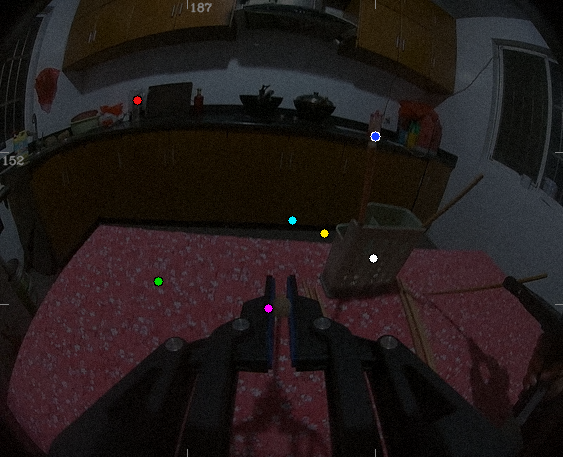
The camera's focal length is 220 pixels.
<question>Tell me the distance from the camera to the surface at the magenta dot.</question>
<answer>The estimated depth of the surface at the magenta dot from the camera is 92 millimetres.</answer>
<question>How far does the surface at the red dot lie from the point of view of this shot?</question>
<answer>The range from the camera to the surface at the red dot is 1280 millimetres.</answer>
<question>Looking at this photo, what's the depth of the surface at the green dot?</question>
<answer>The surface at the green dot sits 304 millimetres from the camera.</answer>
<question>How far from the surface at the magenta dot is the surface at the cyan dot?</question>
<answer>The distance separating the surface at the cyan dot and the surface at the magenta dot is roughly 1524 millimetres.</answer>
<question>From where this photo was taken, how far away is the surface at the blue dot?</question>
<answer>The estimated depth of the surface at the blue dot from the camera is 1681 millimetres.</answer>
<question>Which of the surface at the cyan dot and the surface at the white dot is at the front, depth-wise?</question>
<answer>Of the surface at the cyan dot and the surface at the white dot, the shallower in depth is the surface at the white dot.</answer>
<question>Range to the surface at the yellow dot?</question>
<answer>The camera sees the surface at the yellow dot at a depth of 1675 millimetres.</answer>
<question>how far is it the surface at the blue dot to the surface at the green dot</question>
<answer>The Euclidean distance from the surface at the blue dot to the surface at the green dot measures 1962 millimetres.</answer>
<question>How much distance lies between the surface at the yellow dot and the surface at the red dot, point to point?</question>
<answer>The Euclidean distance from the surface at the yellow dot to the surface at the red dot measures 1968 millimetres.</answer>
